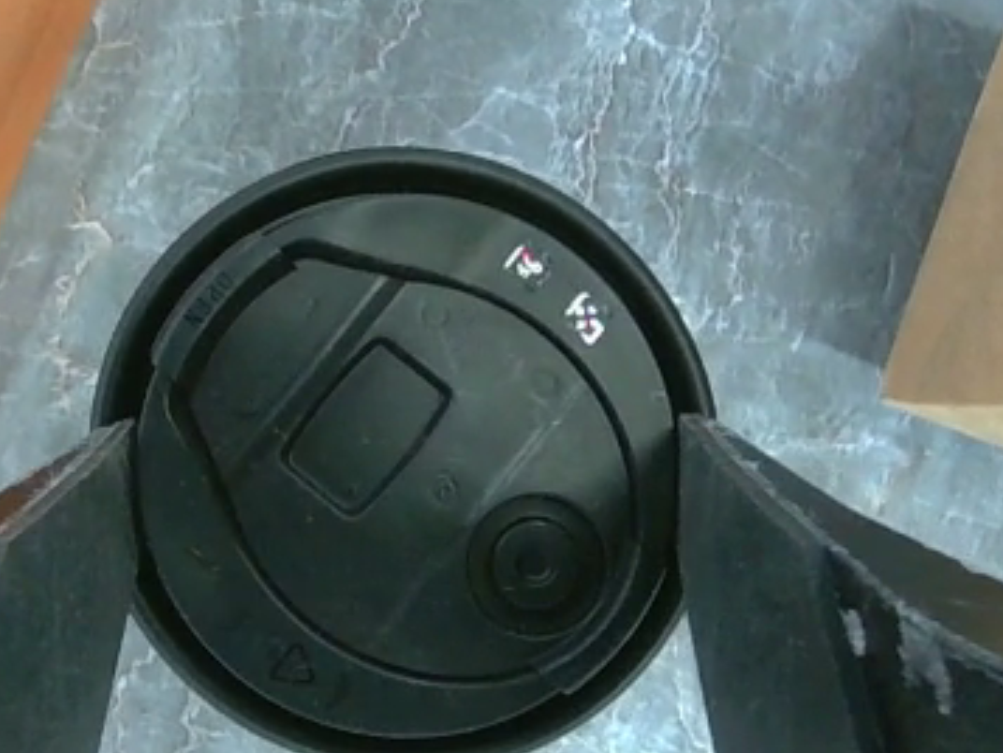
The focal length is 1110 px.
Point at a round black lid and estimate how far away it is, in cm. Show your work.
Position in the image: (400, 377)
Opposite edges: (100, 414), (675, 501)
Apparent span = sqrt((675 - 100)^2 + (501 - 414)^2) = 582 px
Actual span ≈ 7.8 cm
Depth = focal length * actual span / apparent span = 1110 * 7.8 / 582 = 14.9 cm
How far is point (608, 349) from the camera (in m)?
0.15
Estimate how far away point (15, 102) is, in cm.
24.1
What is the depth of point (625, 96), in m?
0.26
